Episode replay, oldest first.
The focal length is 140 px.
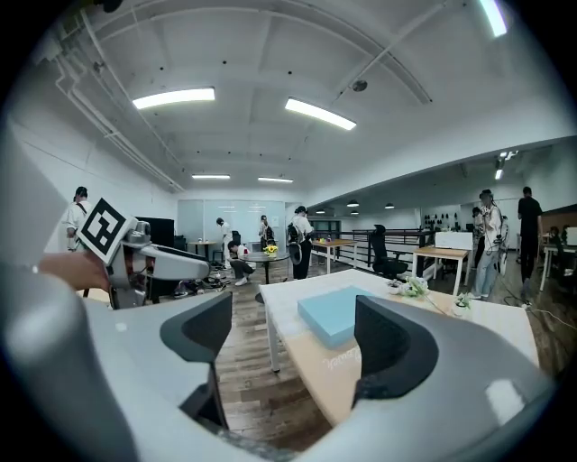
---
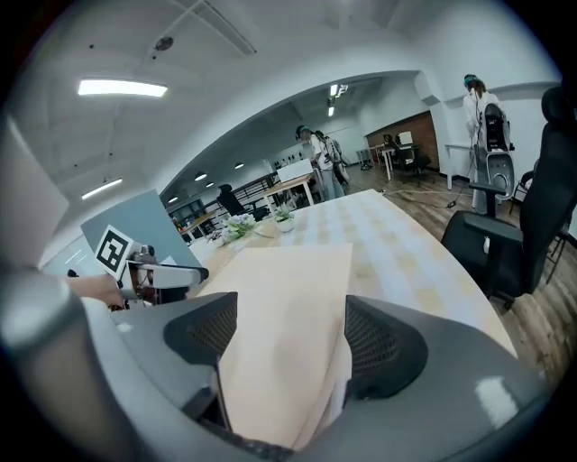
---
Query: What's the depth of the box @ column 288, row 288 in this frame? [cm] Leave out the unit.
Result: 16
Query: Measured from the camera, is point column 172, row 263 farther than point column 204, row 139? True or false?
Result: false
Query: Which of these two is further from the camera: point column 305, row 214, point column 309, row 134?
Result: point column 309, row 134
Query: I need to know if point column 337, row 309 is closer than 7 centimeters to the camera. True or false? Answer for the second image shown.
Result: false
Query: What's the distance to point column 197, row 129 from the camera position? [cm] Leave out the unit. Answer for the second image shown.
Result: 222
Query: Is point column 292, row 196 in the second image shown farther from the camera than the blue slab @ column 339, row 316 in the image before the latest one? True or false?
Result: true
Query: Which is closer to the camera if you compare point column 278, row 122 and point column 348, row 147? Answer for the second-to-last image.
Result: point column 278, row 122
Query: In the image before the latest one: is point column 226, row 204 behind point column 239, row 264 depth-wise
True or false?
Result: true
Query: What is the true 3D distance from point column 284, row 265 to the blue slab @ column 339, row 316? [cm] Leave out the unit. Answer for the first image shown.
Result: 385
